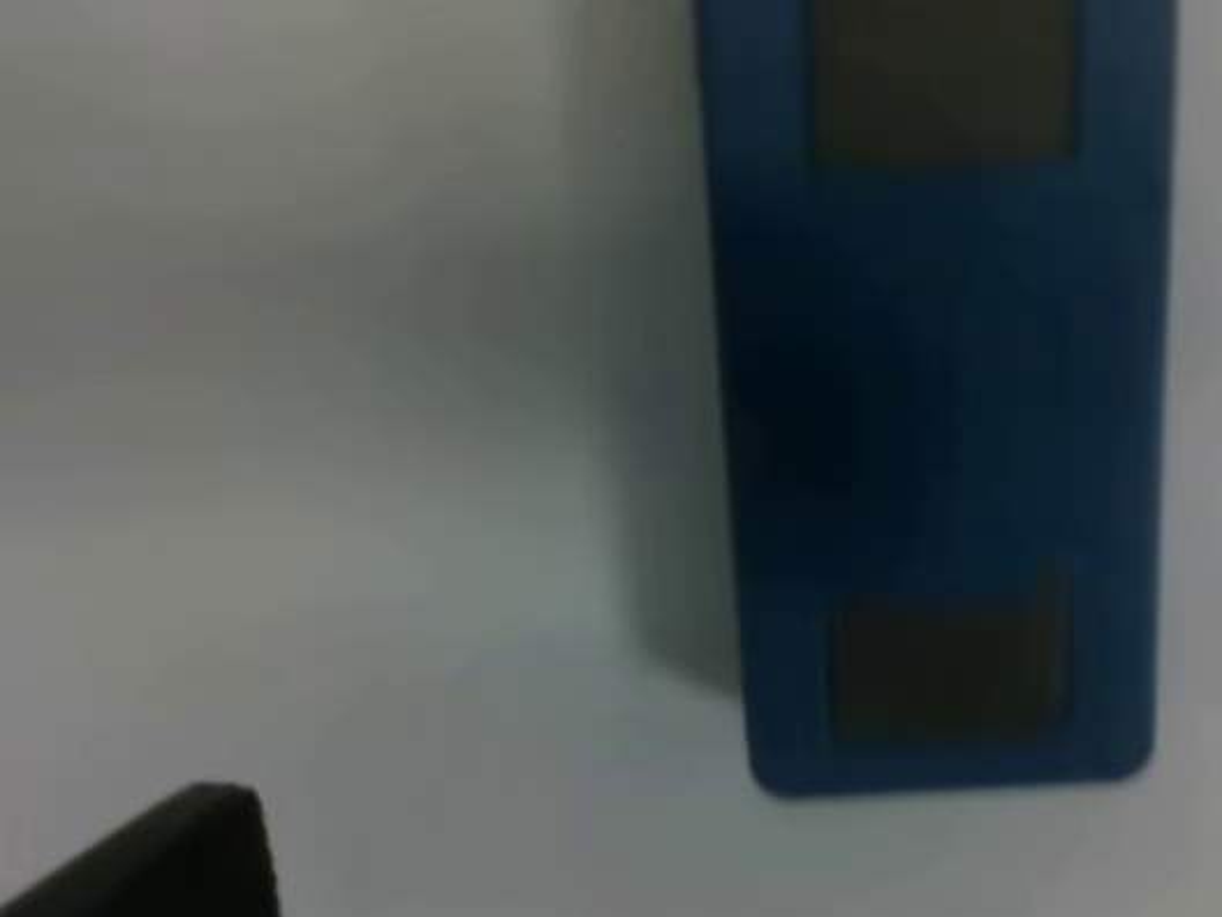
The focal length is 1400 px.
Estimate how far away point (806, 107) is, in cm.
15.0
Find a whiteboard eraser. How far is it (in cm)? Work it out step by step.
Position in the image: (940, 392)
Edge pixels: (723, 398), (1162, 398)
Span in the image = 1162 − 723 = 439 px
True span ≈ 5.0 cm
Distance = focal length × true span / span in the image = 1400 × 5.0 / 439 = 15.9 cm
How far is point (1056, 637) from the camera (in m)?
0.168
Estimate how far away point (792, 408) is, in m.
0.160
